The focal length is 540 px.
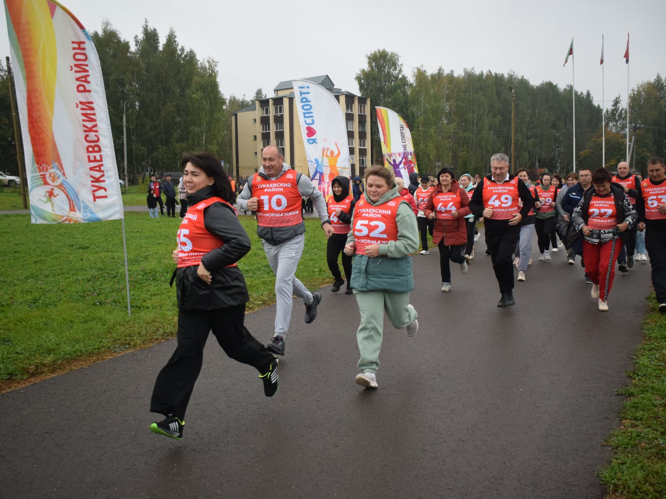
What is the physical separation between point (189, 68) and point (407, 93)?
23642 millimetres

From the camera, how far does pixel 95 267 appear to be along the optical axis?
35.6 ft

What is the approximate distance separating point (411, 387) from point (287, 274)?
1.88 metres

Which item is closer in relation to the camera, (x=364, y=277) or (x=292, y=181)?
(x=364, y=277)

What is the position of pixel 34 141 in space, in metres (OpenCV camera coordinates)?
(-3.51, -1.28, 6.36)

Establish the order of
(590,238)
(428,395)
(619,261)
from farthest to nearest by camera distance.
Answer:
(619,261)
(590,238)
(428,395)

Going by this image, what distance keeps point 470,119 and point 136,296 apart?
64.3m

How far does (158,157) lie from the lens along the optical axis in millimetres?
54018

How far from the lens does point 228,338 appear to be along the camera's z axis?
3.96 m

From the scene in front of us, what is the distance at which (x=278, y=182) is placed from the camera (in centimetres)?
602

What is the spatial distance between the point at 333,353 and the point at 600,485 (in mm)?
3014

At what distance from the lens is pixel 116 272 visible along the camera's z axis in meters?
10.4

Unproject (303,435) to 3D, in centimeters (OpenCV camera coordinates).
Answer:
(-21, 132, 381)

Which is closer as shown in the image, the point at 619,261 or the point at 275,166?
the point at 275,166

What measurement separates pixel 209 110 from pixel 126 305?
5081 cm

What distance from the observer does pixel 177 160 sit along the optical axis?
55099mm

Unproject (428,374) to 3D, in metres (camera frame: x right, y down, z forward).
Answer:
(0.89, 1.17, 5.03)

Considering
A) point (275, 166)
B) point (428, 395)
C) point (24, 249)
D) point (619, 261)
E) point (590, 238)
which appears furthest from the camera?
point (24, 249)

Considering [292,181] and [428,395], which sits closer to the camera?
[428,395]

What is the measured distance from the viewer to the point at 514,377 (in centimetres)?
494

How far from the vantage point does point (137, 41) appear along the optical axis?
5660 cm

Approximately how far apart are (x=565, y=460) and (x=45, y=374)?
180 inches

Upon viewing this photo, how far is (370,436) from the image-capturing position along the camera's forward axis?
3.78 meters
